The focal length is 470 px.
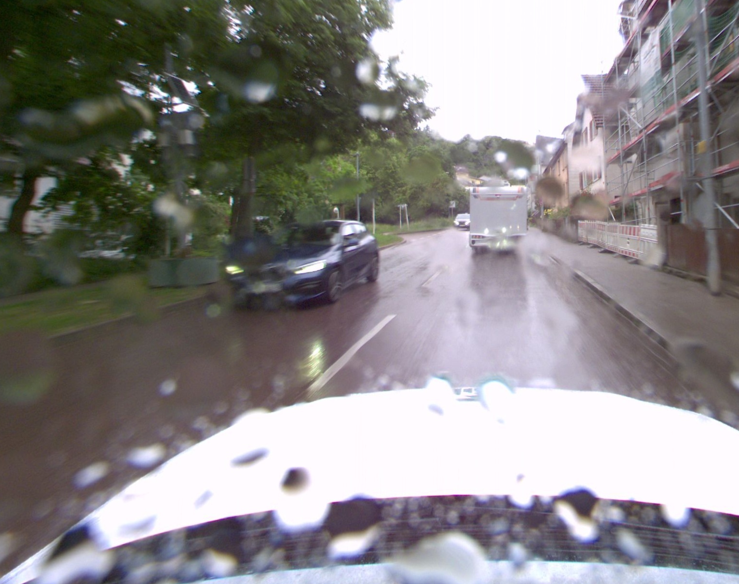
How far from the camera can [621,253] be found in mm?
13678

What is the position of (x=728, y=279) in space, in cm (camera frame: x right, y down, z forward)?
(599, -13, 688)

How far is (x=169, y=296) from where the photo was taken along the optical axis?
8954 mm

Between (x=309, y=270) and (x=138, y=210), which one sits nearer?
(x=309, y=270)

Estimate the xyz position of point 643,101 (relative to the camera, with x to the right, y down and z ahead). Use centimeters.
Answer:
(963, -650, 1416)

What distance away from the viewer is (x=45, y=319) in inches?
281

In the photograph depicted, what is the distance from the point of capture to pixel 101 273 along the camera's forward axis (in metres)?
15.4

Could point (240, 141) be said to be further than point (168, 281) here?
Yes

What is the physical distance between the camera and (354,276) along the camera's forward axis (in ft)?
31.6

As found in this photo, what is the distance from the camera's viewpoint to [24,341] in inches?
249

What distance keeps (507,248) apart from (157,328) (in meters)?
12.6

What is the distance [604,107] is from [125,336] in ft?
70.3

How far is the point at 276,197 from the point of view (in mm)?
28514

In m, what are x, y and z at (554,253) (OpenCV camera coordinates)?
(6.78, -1.32, 16.15)

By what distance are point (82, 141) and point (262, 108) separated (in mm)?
4978

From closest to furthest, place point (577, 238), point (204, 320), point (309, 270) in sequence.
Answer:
point (204, 320)
point (309, 270)
point (577, 238)

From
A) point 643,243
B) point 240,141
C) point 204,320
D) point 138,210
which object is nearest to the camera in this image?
point 204,320

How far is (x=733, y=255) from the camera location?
6534 millimetres

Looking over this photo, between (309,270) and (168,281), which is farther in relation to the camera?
(168,281)

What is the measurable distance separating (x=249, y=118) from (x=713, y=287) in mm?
12306

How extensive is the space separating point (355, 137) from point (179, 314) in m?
8.85

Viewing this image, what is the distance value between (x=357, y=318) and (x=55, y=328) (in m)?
3.63

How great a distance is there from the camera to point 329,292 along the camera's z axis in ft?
28.4
